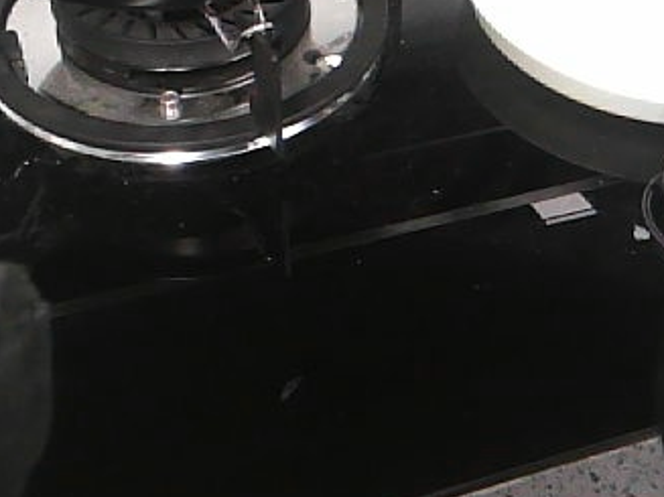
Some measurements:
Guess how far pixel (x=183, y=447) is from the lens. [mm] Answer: I'd say 310 mm.
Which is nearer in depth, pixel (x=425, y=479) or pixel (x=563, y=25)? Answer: pixel (x=425, y=479)
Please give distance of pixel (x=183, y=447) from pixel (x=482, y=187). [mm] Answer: I get 145 mm.
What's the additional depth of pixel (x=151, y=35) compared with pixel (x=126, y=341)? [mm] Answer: The gap is 51 mm.
